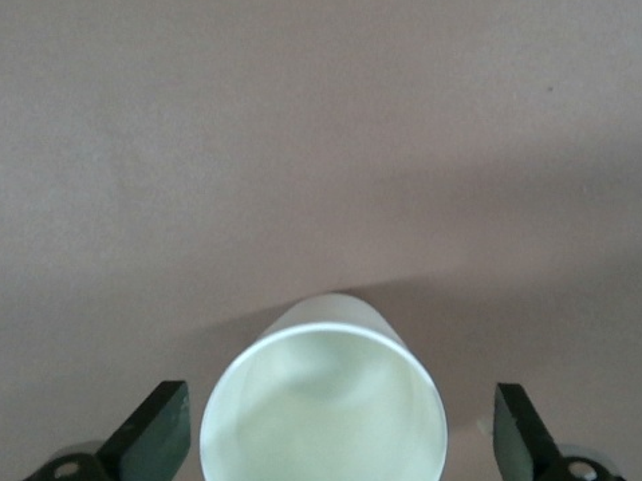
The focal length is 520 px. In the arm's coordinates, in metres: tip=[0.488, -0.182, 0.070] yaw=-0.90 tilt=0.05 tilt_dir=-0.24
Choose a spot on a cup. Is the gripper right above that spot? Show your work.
Cup: at (323, 430)
Spot straight below the gripper: (345, 343)
Error right in the image ≈ -0.010 m
Error up in the image ≈ -0.034 m
Image right, in the arm's axes = (cos(yaw), sin(yaw)) = (cos(-0.90), sin(-0.90)) = (0.622, -0.783)
Image up, in the arm's axes = (-sin(yaw), cos(yaw)) = (0.783, 0.622)
Move = error right × image right + error up × image up = -0.010 × (0.622, -0.783) + (-0.034) × (0.783, 0.622) = (-0.033, -0.013) m
Goal = tip + move = (0.488, -0.182) + (-0.033, -0.013) = (0.455, -0.195) m
Distance to move = √((-0.033)² + (-0.013)²) = 0.035 m
Lined up (within 0.02 m)? 0.035 ≥ 0.02, so no
